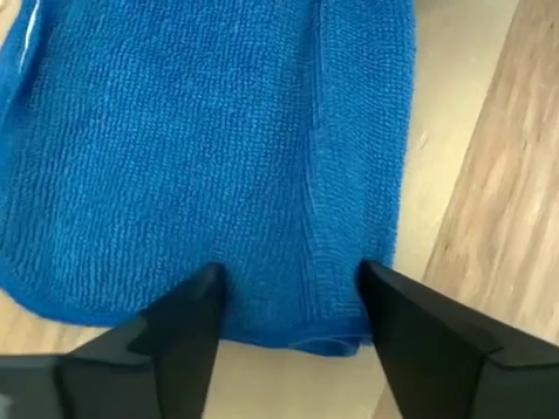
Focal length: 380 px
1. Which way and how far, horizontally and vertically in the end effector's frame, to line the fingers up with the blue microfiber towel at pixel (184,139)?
1.2 in left / 1.5 in up.
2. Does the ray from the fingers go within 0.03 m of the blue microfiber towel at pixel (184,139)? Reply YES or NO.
NO.
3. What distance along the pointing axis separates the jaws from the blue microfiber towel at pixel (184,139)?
0.6 in.
